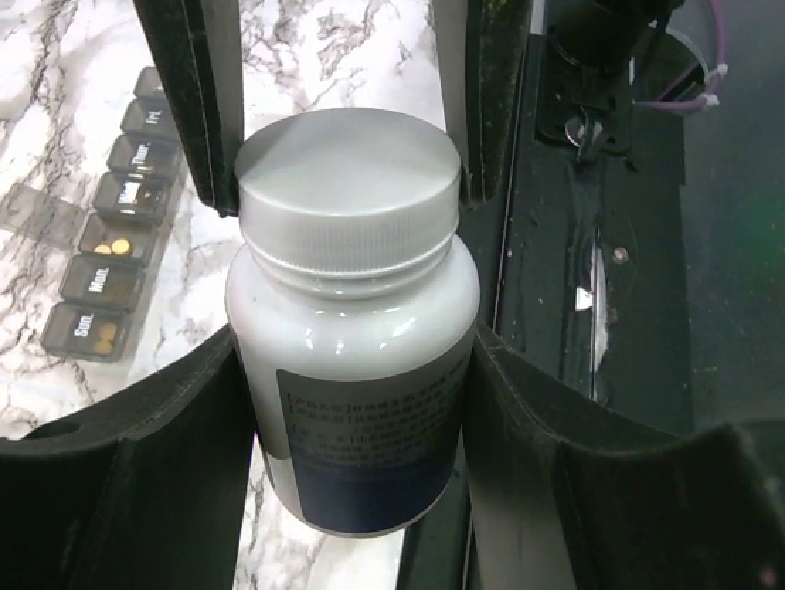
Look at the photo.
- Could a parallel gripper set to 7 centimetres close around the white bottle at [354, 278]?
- Yes
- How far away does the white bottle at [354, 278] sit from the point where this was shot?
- ~8.5 centimetres
